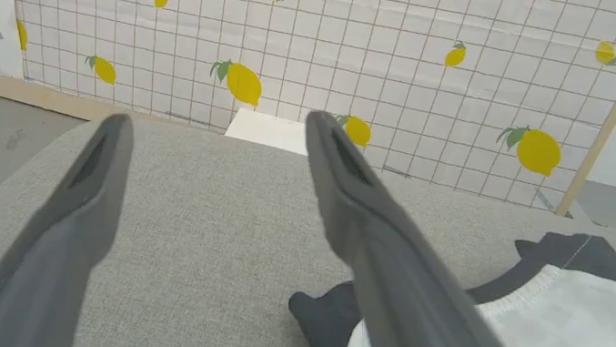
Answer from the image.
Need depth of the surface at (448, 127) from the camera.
The surface at (448, 127) appears at a camera distance of 0.969 meters.
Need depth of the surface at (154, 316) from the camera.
The surface at (154, 316) appears at a camera distance of 0.275 meters.
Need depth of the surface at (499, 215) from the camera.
The surface at (499, 215) appears at a camera distance of 0.461 meters.
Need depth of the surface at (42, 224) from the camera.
The surface at (42, 224) appears at a camera distance of 0.072 meters.
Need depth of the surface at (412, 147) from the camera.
The surface at (412, 147) appears at a camera distance of 1.001 meters.
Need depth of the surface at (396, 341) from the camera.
The surface at (396, 341) appears at a camera distance of 0.073 meters.
